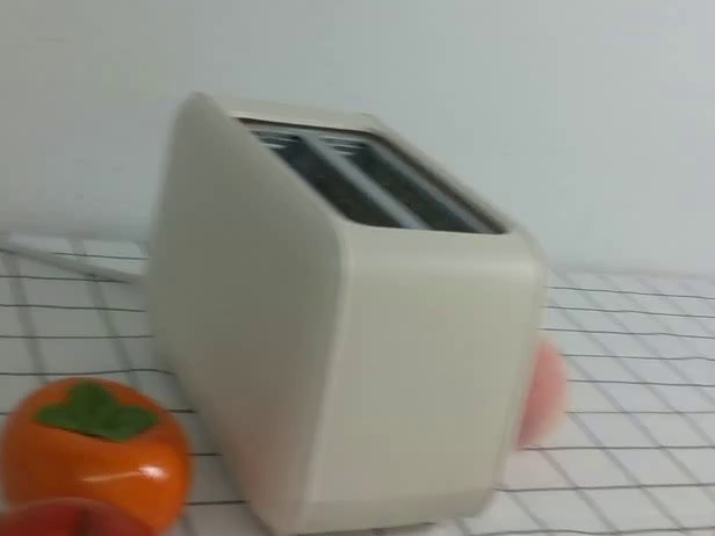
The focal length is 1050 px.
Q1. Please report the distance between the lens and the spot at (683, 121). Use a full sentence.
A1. The camera depth at the spot at (683, 121) is 949 millimeters.

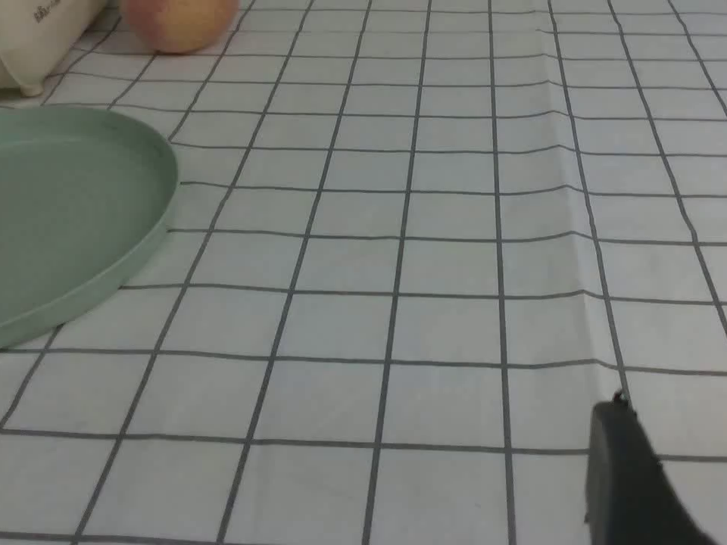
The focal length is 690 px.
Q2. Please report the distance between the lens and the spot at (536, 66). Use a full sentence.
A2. The camera depth at the spot at (536, 66) is 461 millimeters.

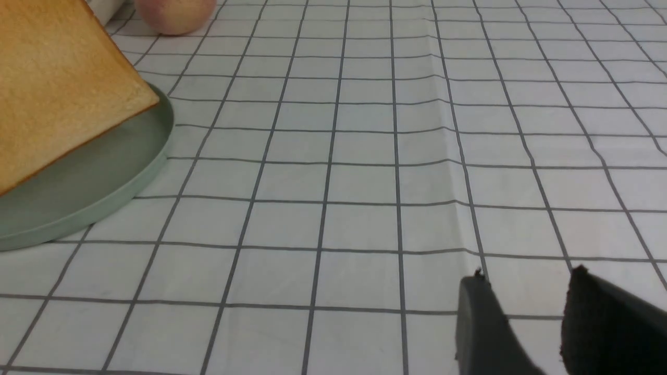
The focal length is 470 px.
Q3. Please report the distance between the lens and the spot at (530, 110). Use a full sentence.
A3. The camera depth at the spot at (530, 110) is 380 millimeters.

